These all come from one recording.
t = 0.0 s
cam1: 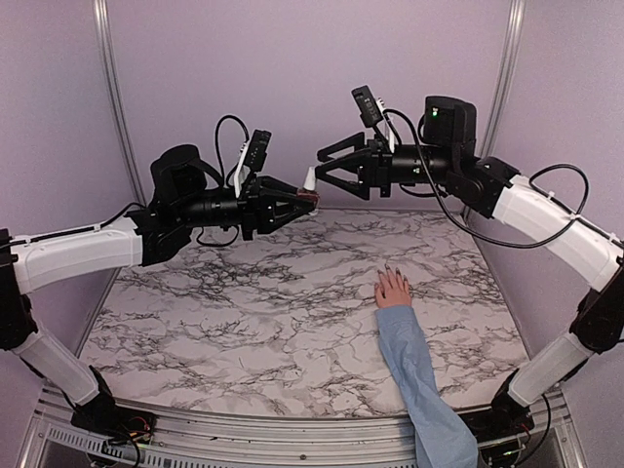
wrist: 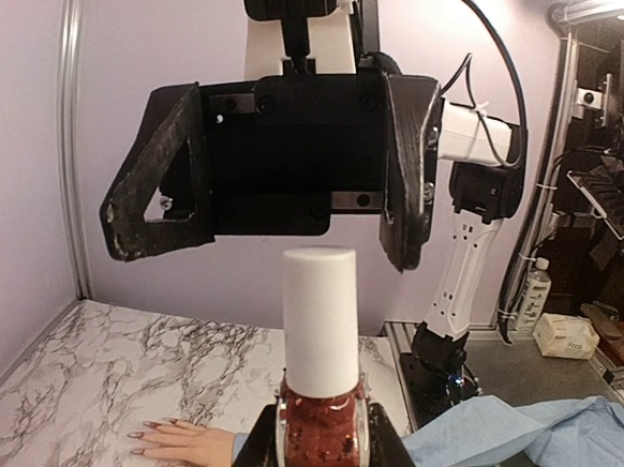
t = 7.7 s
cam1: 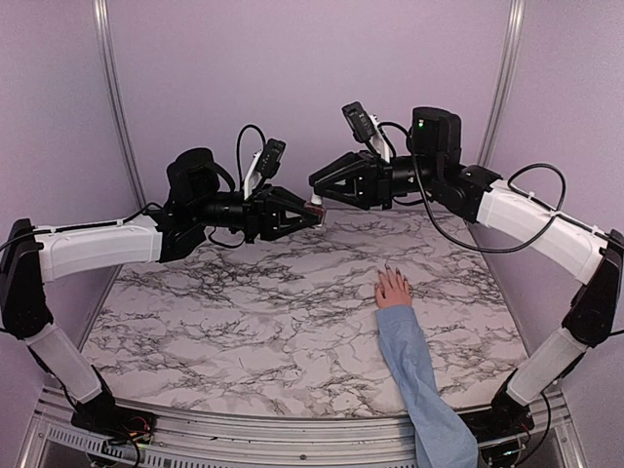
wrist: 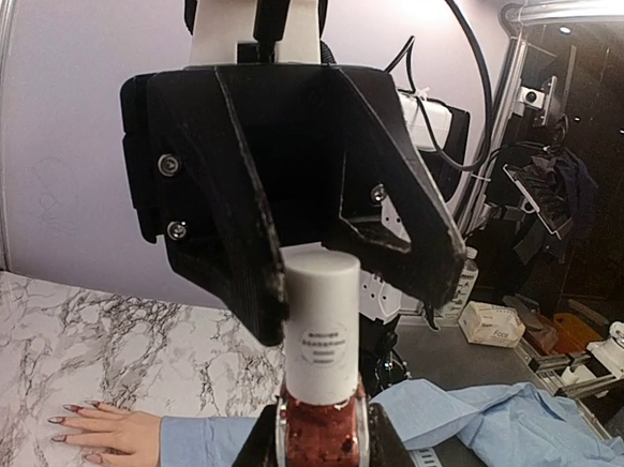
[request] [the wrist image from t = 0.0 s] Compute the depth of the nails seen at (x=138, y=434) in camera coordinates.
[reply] 0.410 m
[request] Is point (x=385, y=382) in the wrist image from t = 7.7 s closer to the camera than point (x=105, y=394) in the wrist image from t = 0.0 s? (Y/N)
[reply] N
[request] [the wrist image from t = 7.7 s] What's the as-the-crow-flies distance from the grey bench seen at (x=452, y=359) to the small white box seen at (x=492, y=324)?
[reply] 0.143 m
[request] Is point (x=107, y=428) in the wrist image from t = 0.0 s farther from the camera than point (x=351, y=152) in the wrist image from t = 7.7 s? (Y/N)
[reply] Y
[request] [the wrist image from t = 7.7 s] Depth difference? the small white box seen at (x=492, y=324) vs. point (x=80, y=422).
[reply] 0.407 m
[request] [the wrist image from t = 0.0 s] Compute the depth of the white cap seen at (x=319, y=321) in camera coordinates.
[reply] 0.068 m
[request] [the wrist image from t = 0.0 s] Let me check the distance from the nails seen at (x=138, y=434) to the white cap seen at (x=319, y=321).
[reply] 0.494 m
